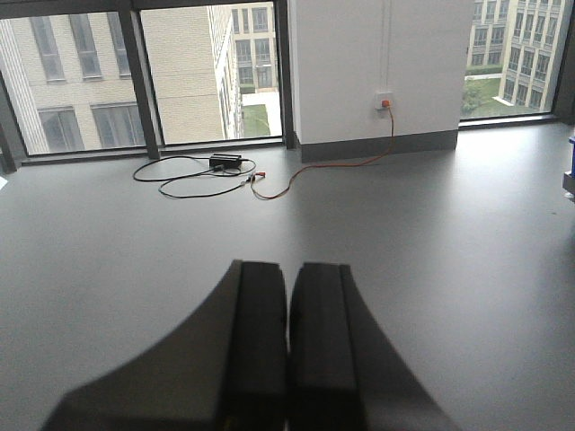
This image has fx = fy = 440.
Operator: How much farther off is the spot at x=132, y=136 than the spot at x=227, y=213? [centimetres]
Robot: 77 centimeters.
Operator: depth from camera for the spot at x=334, y=131
[centimetres]
Robot: 249 centimeters.
Operator: How far is it from the spot at x=227, y=213 over to the spot at x=334, y=131? [centimetres]
Robot: 83 centimeters.
Operator: From where the camera sits, does the spot at x=379, y=278 lie nearer than the spot at x=133, y=113? (Y/N)
Robot: Y.
Operator: How far does the camera sit from the spot at x=157, y=162? [centimetres]
Robot: 274 centimeters.
Operator: how far away is the spot at x=84, y=37 from the camera in this shot
[centimetres]
Robot: 258 centimeters.
